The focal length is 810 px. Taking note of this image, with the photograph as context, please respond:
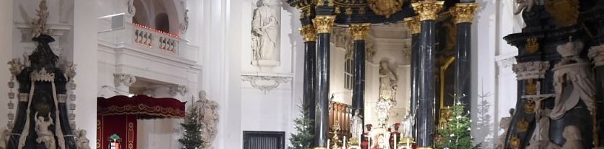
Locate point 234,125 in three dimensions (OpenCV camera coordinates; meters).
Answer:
(-1.63, 1.22, 19.54)

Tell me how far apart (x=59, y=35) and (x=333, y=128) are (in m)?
7.17

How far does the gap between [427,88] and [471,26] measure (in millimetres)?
1812

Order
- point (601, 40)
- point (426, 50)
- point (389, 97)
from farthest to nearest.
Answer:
point (389, 97)
point (426, 50)
point (601, 40)

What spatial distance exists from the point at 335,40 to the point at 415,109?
4073mm

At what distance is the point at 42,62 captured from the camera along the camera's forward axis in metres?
13.5

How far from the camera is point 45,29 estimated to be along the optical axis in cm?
1370

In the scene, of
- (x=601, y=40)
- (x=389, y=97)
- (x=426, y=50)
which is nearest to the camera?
(x=601, y=40)

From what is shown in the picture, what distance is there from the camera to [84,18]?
48.0ft

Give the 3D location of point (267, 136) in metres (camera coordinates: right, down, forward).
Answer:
(-0.87, 1.53, 20.27)

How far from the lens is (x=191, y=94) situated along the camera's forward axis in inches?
725

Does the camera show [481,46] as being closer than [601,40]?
No

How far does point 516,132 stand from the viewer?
31.3ft

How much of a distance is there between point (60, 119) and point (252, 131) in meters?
7.29

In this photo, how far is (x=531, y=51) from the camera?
938cm

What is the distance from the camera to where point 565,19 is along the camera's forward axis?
8927 mm

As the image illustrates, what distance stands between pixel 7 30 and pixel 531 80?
8.96m

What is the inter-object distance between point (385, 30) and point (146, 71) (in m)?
8.79

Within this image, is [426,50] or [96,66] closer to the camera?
[96,66]

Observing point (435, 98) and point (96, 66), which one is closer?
point (96, 66)

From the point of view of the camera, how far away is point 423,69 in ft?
57.5

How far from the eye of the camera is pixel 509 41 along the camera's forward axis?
9709 millimetres

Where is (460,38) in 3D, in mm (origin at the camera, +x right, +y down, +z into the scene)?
(3195, -745, 17504)
